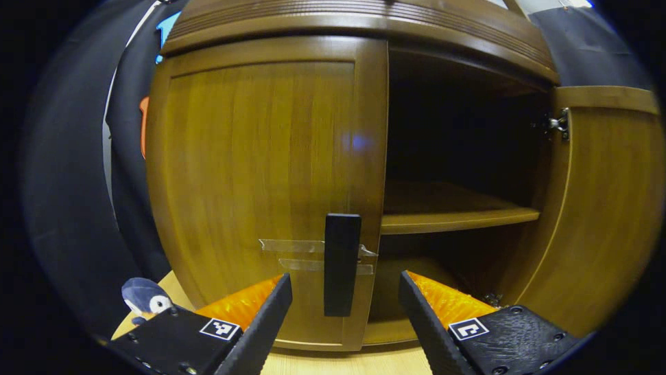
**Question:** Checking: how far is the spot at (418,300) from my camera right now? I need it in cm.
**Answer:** Around 10.1 centimeters

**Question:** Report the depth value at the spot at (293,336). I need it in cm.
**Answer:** Around 28.1 centimeters

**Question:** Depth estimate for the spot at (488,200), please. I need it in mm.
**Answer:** Around 290 millimeters

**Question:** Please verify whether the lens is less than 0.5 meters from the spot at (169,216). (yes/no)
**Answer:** Yes

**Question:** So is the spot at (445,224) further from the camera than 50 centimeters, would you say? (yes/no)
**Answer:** No

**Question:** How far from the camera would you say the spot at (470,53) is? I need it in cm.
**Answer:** Around 16.4 centimeters

